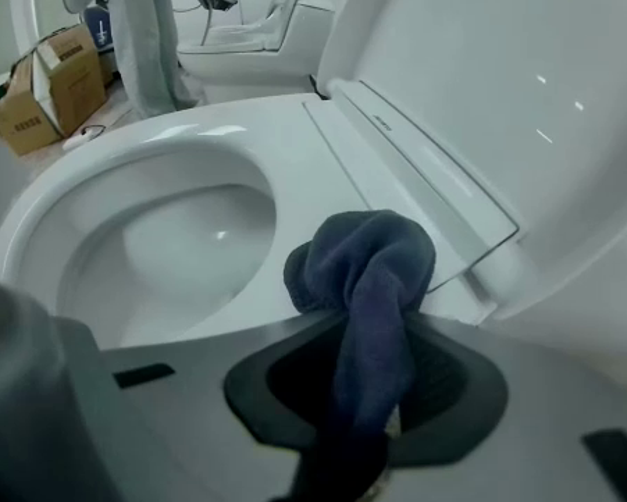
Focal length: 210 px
The distance from the camera to the cloth at x=366, y=274 is 102 millimetres.
The straight-line distance between the spot at x=522, y=291 and the spot at x=332, y=278 is 145 millimetres.
The spot at x=394, y=305 lies at roughly 95 millimetres from the camera.
The range from the camera to the spot at x=332, y=278 is 114 millimetres.
The depth of the spot at x=348, y=182 is 196 millimetres.
The depth of the spot at x=522, y=291 is 111 millimetres.
Of the spot at x=487, y=123 and the spot at x=284, y=81, the camera is farther from the spot at x=284, y=81.
